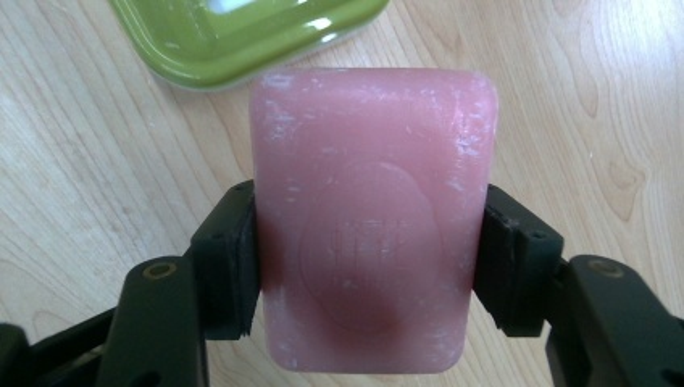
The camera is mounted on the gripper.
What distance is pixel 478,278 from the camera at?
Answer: 8.5 centimetres.
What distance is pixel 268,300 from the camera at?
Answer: 8.3 centimetres.
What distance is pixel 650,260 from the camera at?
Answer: 20.4 centimetres.
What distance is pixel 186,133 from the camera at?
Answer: 15.1 centimetres.
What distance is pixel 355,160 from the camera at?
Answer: 6.9 centimetres.
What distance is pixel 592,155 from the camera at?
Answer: 18.5 centimetres.
